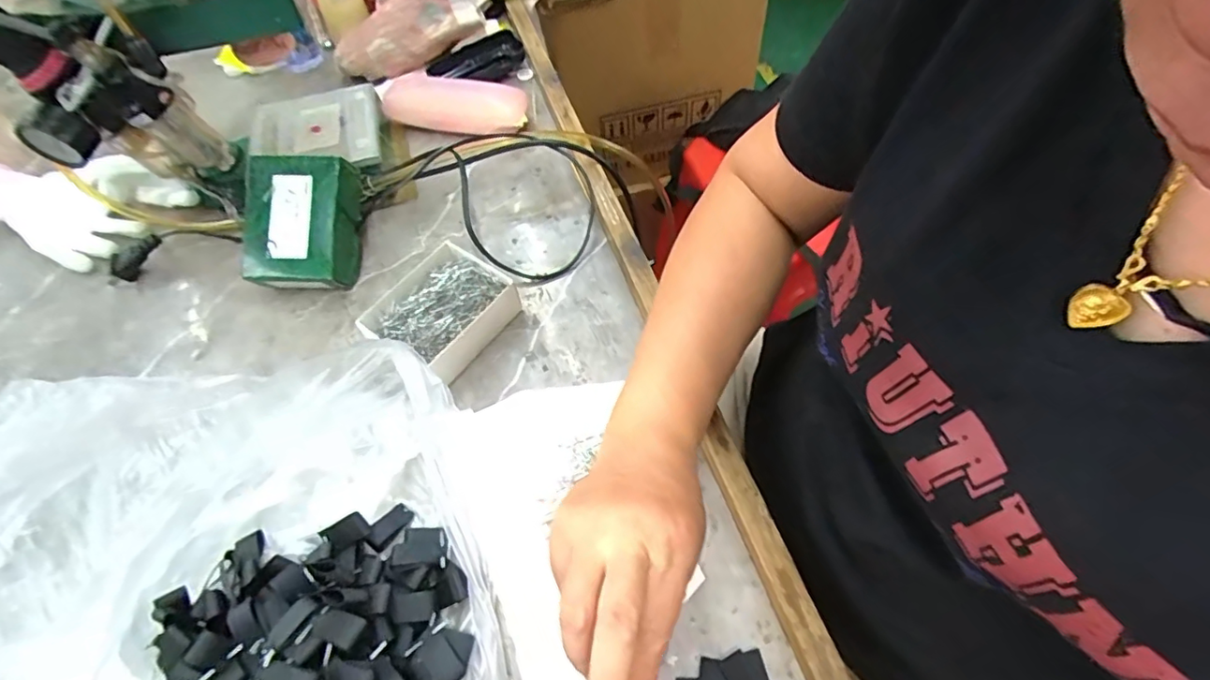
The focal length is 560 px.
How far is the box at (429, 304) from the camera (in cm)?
45.0
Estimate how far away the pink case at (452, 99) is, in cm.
59.5
